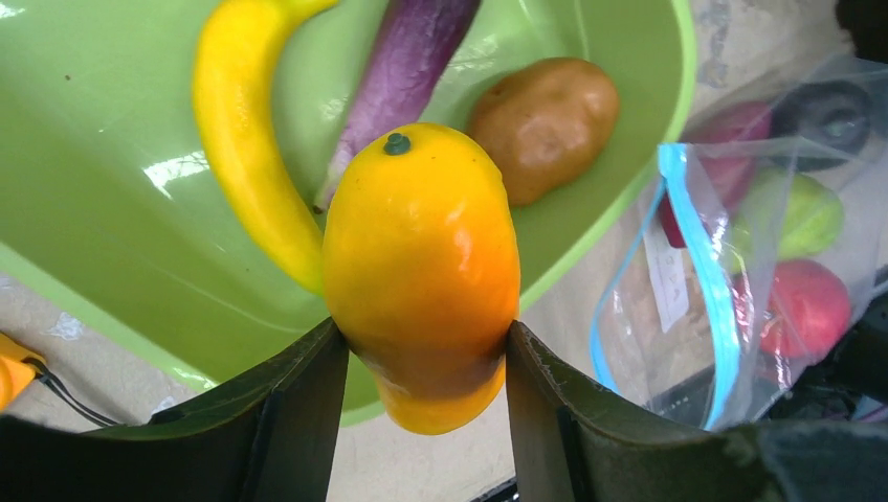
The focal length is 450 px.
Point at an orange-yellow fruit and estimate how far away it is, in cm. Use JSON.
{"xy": [420, 248], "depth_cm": 11.4}
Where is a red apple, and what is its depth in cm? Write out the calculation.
Pixel: (808, 302)
Edge pixels: (797, 360), (818, 264)
Span in pixels = √((818 - 797)² + (360 - 264)²) = 98 px
Physical span ≈ 7.2 cm
Depth = focal length · physical span / span in pixels = 450 · 7.2 / 98 = 33.1 cm
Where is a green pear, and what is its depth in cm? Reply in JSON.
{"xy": [815, 211], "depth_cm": 30.2}
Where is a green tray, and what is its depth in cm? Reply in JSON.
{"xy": [125, 241], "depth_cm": 19.6}
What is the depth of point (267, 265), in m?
0.249
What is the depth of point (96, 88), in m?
0.205
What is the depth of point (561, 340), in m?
0.339
